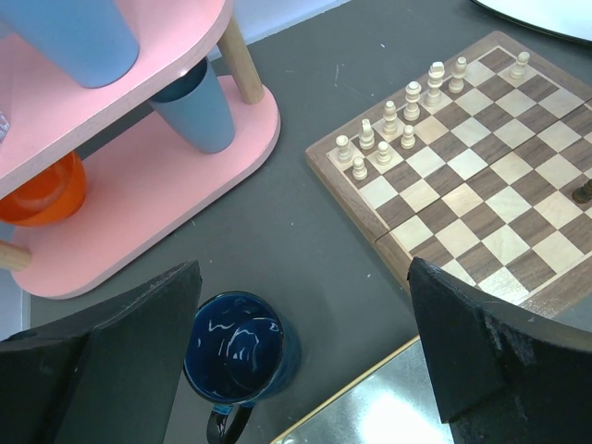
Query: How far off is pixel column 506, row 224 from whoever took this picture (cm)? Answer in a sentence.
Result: In camera coordinates, pixel column 506, row 224 has a depth of 34.3 cm.
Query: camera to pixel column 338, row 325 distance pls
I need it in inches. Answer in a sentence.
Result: Pixel column 338, row 325 lies at roughly 14.3 in from the camera.
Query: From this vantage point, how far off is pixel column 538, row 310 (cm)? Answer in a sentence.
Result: Relative to the camera, pixel column 538, row 310 sits at a depth of 30.8 cm.
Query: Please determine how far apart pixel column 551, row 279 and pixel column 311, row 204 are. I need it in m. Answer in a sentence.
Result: A straight line from pixel column 551, row 279 to pixel column 311, row 204 would be 0.247 m long.
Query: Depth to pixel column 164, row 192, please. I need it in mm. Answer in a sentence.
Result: The depth of pixel column 164, row 192 is 445 mm.
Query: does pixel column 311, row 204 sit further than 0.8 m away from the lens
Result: No.
